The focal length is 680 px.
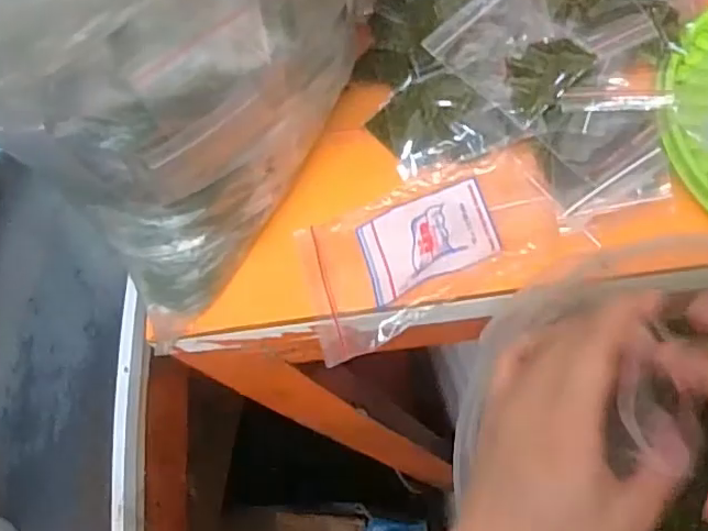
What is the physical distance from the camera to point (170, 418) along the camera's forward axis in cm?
51.1

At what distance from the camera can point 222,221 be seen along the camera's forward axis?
17.31 inches

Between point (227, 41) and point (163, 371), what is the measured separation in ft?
0.909

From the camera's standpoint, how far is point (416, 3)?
47.2 centimetres

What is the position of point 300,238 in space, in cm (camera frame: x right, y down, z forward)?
(-3.6, -1.8, 45.8)

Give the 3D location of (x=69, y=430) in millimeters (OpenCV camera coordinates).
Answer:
(-224, 118, 478)

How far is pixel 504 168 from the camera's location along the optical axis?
0.421 metres

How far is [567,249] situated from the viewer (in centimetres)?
37.8

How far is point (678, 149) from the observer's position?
14.82 inches

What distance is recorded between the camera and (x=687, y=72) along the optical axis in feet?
1.320

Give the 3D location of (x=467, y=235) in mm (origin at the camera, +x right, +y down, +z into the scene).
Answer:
(68, -18, 405)

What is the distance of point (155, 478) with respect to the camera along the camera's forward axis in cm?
47.8

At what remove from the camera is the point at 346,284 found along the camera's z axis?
429 millimetres
